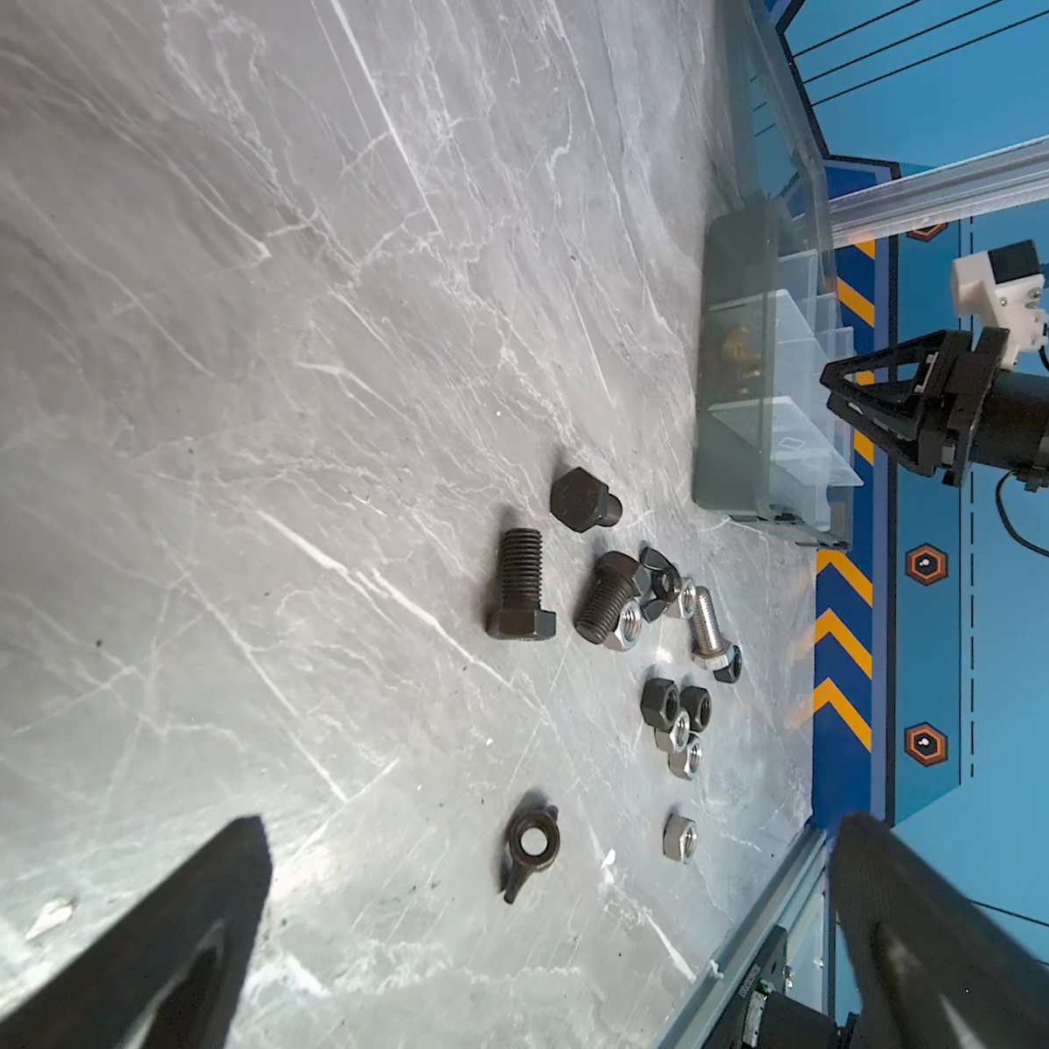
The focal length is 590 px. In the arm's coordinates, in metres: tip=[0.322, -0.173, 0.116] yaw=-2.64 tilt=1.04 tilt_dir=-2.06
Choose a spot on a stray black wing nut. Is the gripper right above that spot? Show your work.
Stray black wing nut: pixel (531, 839)
Where the gripper would land: (239, 728)
Gap right in the image ≈ 0.125 m
Gap up in the image ≈ -0.078 m
Image right, in the arm's axes = (cos(yaw), sin(yaw)) = (cos(-2.64), sin(-2.64)) = (-0.877, -0.481)
Image up, in the arm's axes = (-sin(yaw), cos(yaw)) = (0.481, -0.877)
Move = gap right × image right + gap up × image up = 0.125 × (-0.877, -0.481) + (-0.078) × (0.481, -0.877) = (-0.147, 0.008) m
New position = tip + move = (0.322, -0.173) + (-0.147, 0.008) = (0.175, -0.165) m
Length of the move = √((-0.147)² + 0.008²) = 0.147 m
Lined up (within 0.02 m)? 0.147 ≥ 0.02, so no
